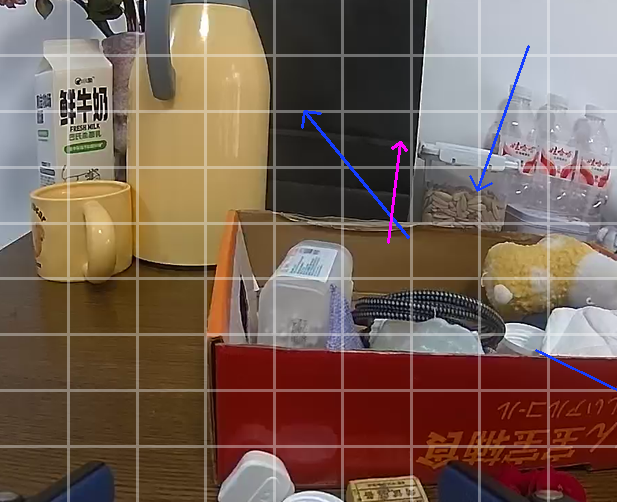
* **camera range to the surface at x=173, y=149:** 17.1in
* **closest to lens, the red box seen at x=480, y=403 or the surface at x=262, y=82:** the red box seen at x=480, y=403
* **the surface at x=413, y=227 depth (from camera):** 16.0in
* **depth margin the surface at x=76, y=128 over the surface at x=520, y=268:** 6.1in
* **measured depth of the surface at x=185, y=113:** 16.8in
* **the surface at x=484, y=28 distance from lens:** 25.2in
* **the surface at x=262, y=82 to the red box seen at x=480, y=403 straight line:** 14.6in
